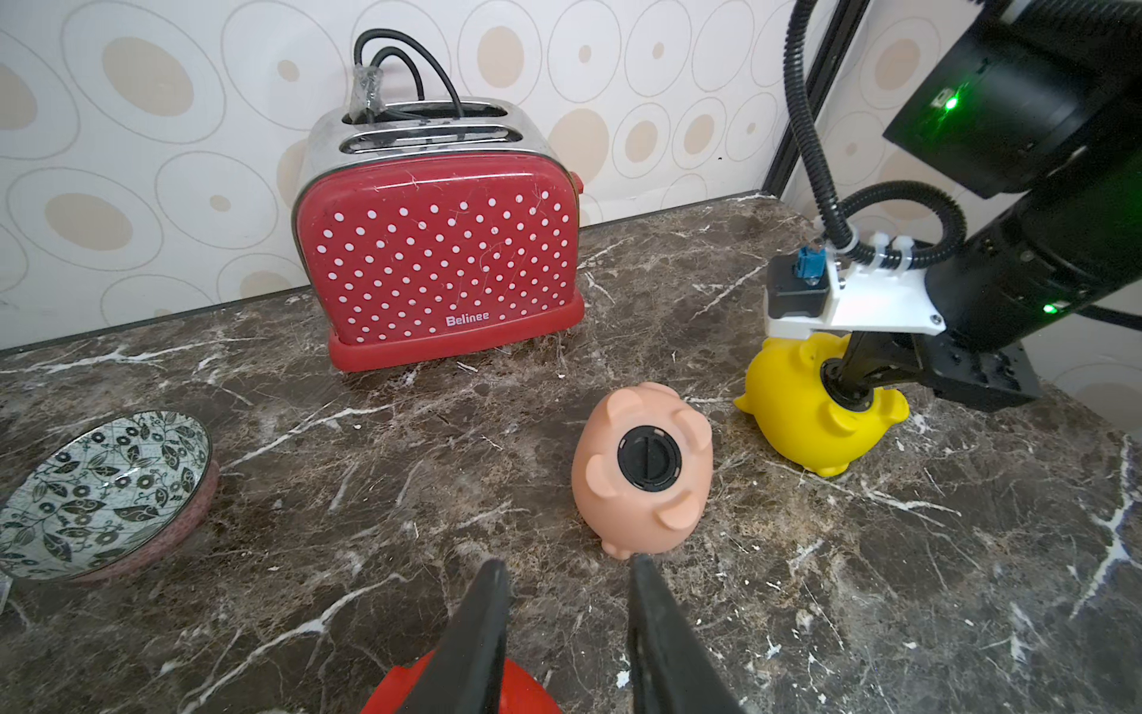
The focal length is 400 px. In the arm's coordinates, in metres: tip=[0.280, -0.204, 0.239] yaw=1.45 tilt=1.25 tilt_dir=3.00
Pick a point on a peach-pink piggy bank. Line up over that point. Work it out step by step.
Peach-pink piggy bank: at (644, 454)
Going straight down, the gripper lands at: (545, 690)
Gap right in the picture ~ 0.063 m
Gap up in the picture ~ 0.118 m
Picture right, in the arm's axes = (cos(yaw), sin(yaw)) = (cos(1.45), sin(1.45)) = (0.121, 0.993)
Picture up, in the arm's axes = (-sin(yaw), cos(yaw)) = (-0.993, 0.121)
Move = gap right * picture right + gap up * picture up = 0.063 * (0.121, 0.993) + 0.118 * (-0.993, 0.121) = (-0.110, 0.077) m
Goal = tip + move = (0.280, -0.204) + (-0.110, 0.077) = (0.170, -0.127) m
Distance to move = sqrt((-0.110)**2 + 0.077**2) = 0.134 m
Already lined up (within 0.02 m)? 0.134 >= 0.02, so no
